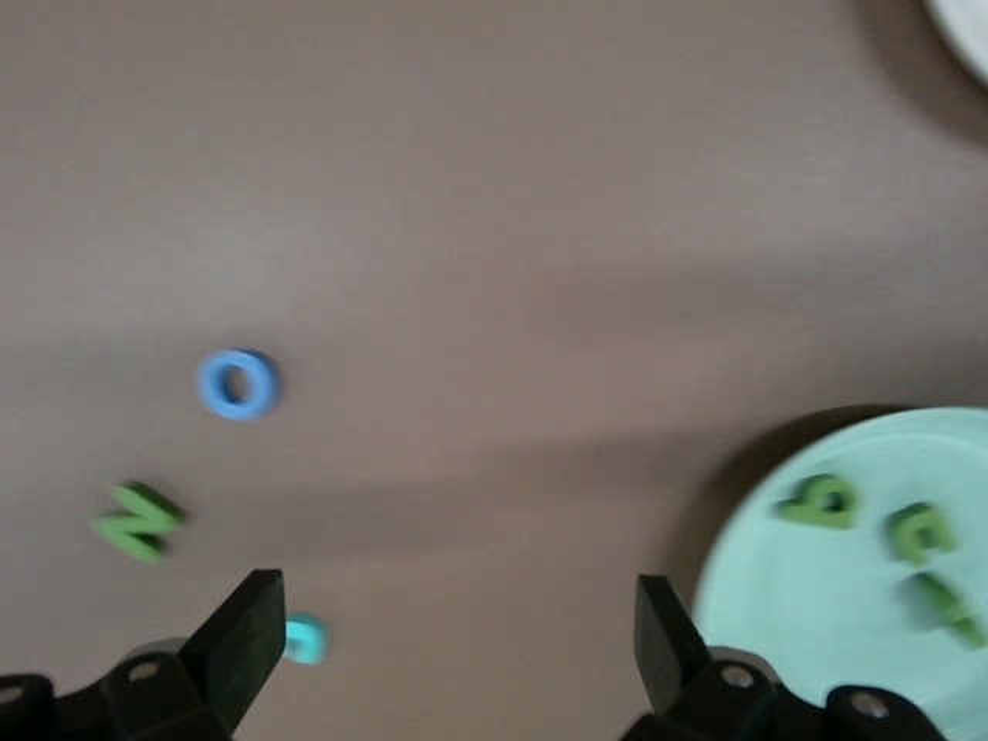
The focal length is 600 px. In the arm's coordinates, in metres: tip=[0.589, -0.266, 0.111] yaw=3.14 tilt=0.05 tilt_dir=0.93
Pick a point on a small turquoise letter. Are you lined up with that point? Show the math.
Small turquoise letter: pixel (304, 638)
Where the gripper would land: (484, 479)
Error right in the picture ≈ -0.090 m
Error up in the picture ≈ -0.079 m
Picture right, in the arm's axes = (cos(yaw), sin(yaw)) = (cos(3.14), sin(3.14)) = (-1.000, 0.002)
Picture up, in the arm's axes = (-sin(yaw), cos(yaw)) = (-0.002, -1.000)
Move = error right × picture right + error up × picture up = -0.090 × (-1.000, 0.002) + (-0.079) × (-0.002, -1.000) = (0.090, 0.079) m
Goal = tip + move = (0.589, -0.266) + (0.090, 0.079) = (0.679, -0.187) m
Length of the move = √(0.090² + 0.079²) = 0.120 m
Lined up (within 0.02 m)? 0.120 ≥ 0.02, so no
